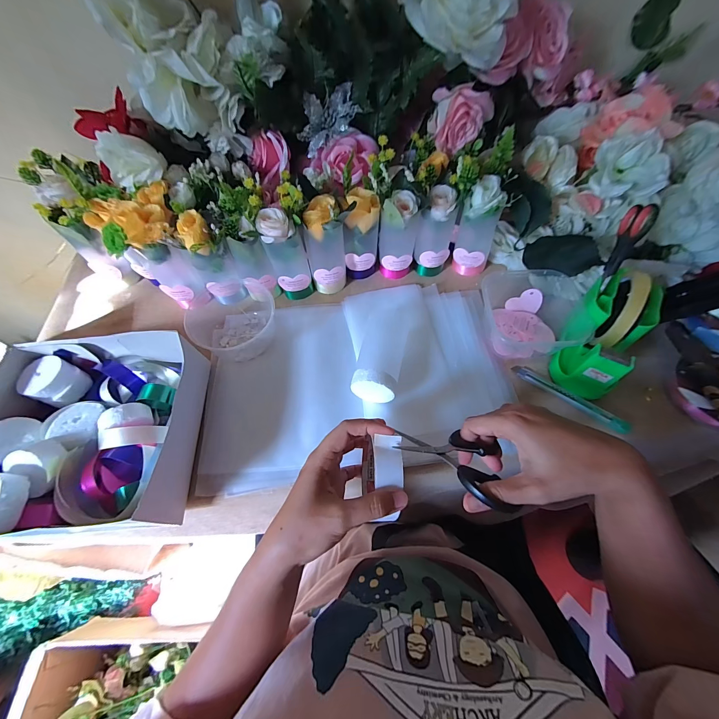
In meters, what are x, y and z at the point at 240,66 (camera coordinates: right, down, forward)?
(-0.128, -0.314, 0.336)

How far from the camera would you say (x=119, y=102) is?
393mm

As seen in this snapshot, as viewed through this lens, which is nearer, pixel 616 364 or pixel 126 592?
pixel 616 364

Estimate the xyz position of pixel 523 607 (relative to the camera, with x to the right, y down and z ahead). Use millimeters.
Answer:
(166, 252, 318)

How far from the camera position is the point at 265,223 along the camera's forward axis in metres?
0.38

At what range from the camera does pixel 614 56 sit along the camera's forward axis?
464mm

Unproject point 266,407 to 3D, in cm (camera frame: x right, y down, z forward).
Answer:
(-11.6, 6.1, 39.3)

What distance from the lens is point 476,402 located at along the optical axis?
38.8cm

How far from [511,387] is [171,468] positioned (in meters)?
0.40

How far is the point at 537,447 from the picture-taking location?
0.25m

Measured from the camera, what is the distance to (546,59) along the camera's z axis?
0.38m

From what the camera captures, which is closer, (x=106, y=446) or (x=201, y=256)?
(x=106, y=446)

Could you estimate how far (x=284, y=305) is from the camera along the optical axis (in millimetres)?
483

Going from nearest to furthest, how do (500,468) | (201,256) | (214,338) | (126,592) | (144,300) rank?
(500,468) < (201,256) < (214,338) < (144,300) < (126,592)

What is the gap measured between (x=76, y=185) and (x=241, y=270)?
0.21 m

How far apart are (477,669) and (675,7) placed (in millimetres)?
817

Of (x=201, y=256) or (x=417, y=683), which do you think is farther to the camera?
(x=201, y=256)

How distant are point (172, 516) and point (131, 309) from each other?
0.34 m

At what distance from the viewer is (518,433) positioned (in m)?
0.26

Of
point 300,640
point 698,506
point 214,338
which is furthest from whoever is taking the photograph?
point 698,506

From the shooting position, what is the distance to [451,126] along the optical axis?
38.5 centimetres

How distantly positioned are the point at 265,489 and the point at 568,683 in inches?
11.67

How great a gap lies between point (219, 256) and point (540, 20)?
46.4cm
